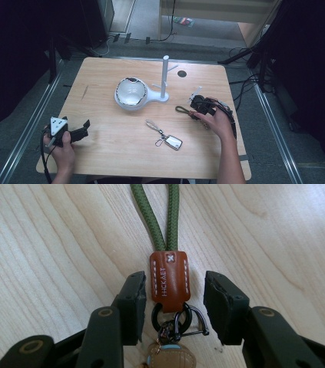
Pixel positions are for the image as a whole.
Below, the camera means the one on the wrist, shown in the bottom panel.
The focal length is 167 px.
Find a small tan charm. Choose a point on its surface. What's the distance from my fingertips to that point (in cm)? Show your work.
Where the fingertips would meet: at (175, 285), depth ≈ 11.2 cm
Small tan charm: at (171, 357), depth ≈ 11.4 cm
Ahead = object depth − fingertip depth = 11.4 − 11.2 = 0.2 cm
Right of the fingertips ≈ -0.3 cm
Down from the fingertips ≈ 5.0 cm
Total distance = √(ahead² + right² + down²) = √(0.2² + (-0.3)² + 5.0²) = 5.0 cm
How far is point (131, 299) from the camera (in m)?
0.070
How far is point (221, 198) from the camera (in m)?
0.118
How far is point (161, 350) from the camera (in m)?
0.113
